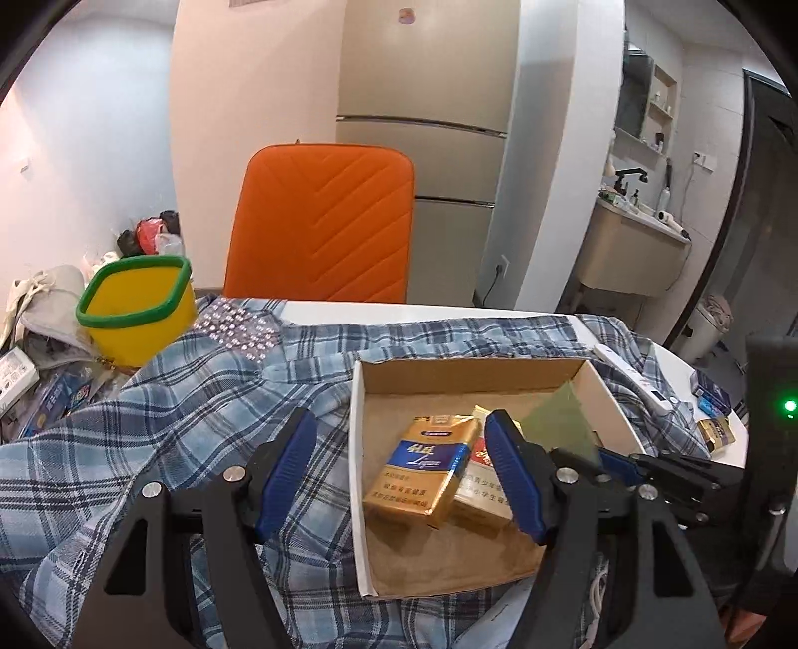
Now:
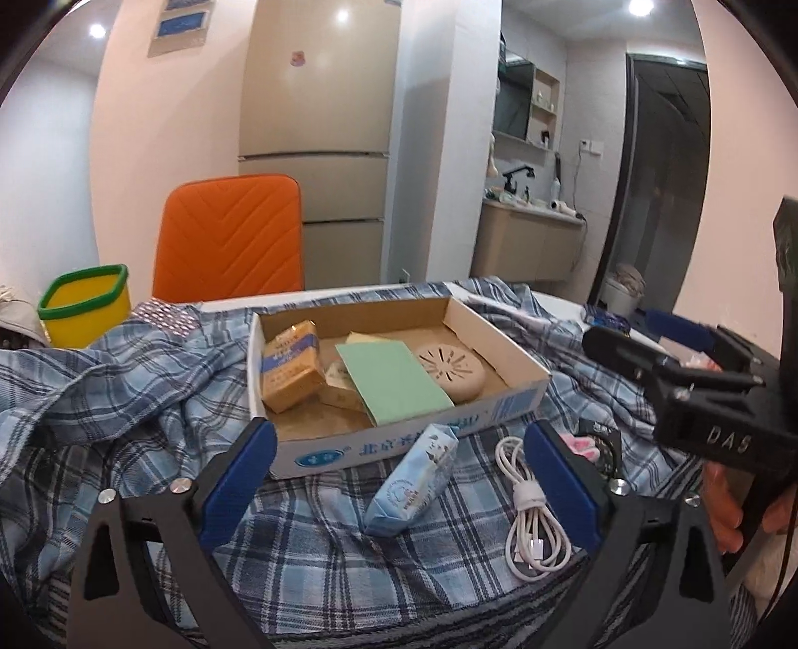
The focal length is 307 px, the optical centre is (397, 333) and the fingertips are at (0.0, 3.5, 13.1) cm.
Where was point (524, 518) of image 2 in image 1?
out of view
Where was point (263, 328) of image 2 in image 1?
[366, 378]
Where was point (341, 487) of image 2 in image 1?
[439, 613]
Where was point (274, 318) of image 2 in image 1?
[381, 368]
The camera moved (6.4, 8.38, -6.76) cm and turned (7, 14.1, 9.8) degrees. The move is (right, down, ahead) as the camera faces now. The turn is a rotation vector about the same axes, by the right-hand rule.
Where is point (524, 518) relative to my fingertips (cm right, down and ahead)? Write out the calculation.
Match in image 1: out of view, so can't triangulate
Depth ≈ 16.4 cm
Right of the camera ≈ 8.4 cm
Down from the camera ≈ 12.3 cm
From the fingertips = (right, down, depth) - fingertips = (8.4, 12.3, 16.4) - (0.0, 3.5, 13.1) = (8.4, 8.8, 3.3) cm
Would closing now pinch that exact spot? no
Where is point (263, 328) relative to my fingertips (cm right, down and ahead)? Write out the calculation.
Match in image 1: (366, 378)
Lens distortion: small
Without the rotation = (366, 378) rotated by (-7, -14.1, -9.8) degrees = (297, 433)
Parallax in y = 433 - 328 = 105 px
Pixels from centre = 433 - 333 = 100 px
Depth = (focal length · move down - pixels from centre · move ahead) / parallax = (307 · 8.38 - 100 · (-6.76)) / 105 = (2572.66 - (-676)) / 105 = 3248.66 / 105 = 30.9 cm
Right of the camera ≈ -14.6 cm
Down from the camera ≈ -0.5 cm
From the fingertips = (right, down, depth) - fingertips = (-14.6, -0.5, 30.9) - (0.0, 3.5, 13.1) = (-14.6, -4.0, 17.8) cm
Would closing now pinch that exact spot? no
